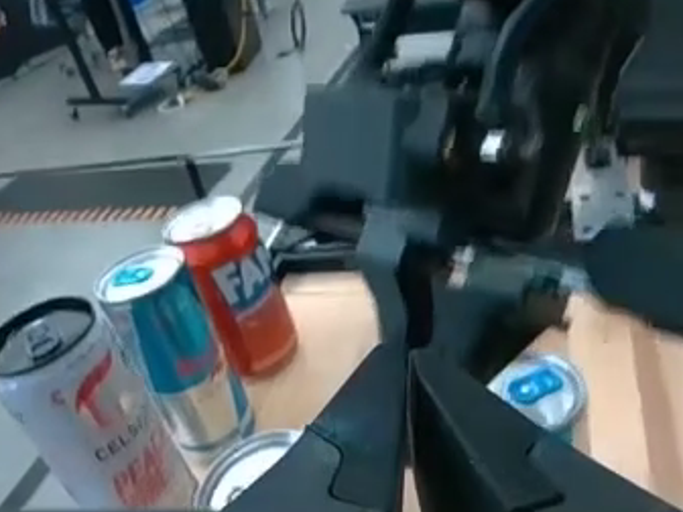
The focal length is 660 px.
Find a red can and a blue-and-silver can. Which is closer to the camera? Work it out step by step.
Red can: at (210, 226), depth ~ 42.6 cm
Blue-and-silver can: at (539, 385), depth ~ 29.6 cm
Comparison: 29.6 < 42.6
Answer: blue-and-silver can
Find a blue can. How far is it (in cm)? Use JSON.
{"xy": [147, 295], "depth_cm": 35.2}
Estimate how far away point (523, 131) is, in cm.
20.1
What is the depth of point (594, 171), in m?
0.647
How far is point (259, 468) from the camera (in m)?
0.247
